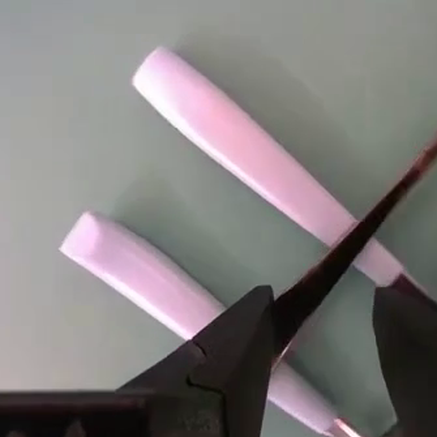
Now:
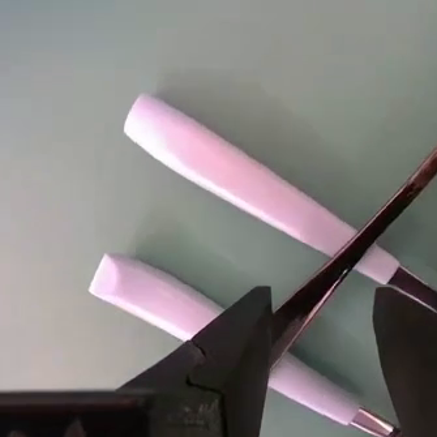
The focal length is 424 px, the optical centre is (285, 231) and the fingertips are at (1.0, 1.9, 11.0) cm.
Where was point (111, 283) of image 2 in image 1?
[87, 245]
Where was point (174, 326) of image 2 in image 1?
[150, 303]
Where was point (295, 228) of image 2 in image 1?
[294, 210]
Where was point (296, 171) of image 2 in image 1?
[300, 147]
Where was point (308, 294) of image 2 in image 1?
[305, 289]
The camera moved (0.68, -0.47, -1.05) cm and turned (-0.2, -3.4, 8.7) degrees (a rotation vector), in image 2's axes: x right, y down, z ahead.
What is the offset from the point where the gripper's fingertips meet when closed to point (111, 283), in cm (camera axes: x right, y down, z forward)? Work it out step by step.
Same point in image 1: (87, 245)
Lens distortion: small
Corrected for the turn = (87, 245) rotated by (0.2, 3.4, -8.7) degrees = (121, 270)
Disparity in y = 270 − 283 = -13 px
Pixels from centre = 270 − 231 = 39 px
Depth = (focal length × move down − pixels from centre × move ahead) ÷ disparity = (424 × (-0.47) − 39 × (-1.05)) ÷ (-13) = (-199.28 − (-40.95)) ÷ (-13) = -158.33 ÷ (-13) = 12.2 cm
Right of the camera = (x − centre x) × depth ÷ focal length = (111 − 285) × 12.2 ÷ 424 = -5.0 cm
Down from the camera = (y − centre y) × depth ÷ focal length = (283 − 231) × 12.2 ÷ 424 = 1.5 cm
From the fingertips = (right, down, depth) − fingertips = (-5.0, 1.5, 12.2) − (1.0, 1.9, 11.0) = (-6.0, -0.4, 1.2) cm
Is that point where the fingertips would close? no
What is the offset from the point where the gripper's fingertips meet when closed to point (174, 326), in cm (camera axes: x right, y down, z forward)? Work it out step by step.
Same point in image 1: (150, 303)
Lens distortion: small
Corrected for the turn = (150, 303) rotated by (0.2, 3.4, -8.7) degrees = (189, 318)
Disparity in x = 189 − 174 = 15 px
Pixels from centre = 189 − 285 = -96 px
Depth = (focal length × move right − pixels from centre × move ahead) ÷ disparity = (424 × 0.68 − (-96) × (-1.05)) ÷ 15 = (288.32 − 100.8) ÷ 15 = 187.52 ÷ 15 = 12.5 cm
Right of the camera = (x − centre x) × depth ÷ focal length = (174 − 285) × 12.5 ÷ 424 = -3.3 cm
Down from the camera = (y − centre y) × depth ÷ focal length = (326 − 231) × 12.5 ÷ 424 = 2.8 cm
From the fingertips = (right, down, depth) − fingertips = (-3.3, 2.8, 12.5) − (1.0, 1.9, 11.0) = (-4.3, 0.9, 1.5) cm
Is that point where the fingertips would close? maybe
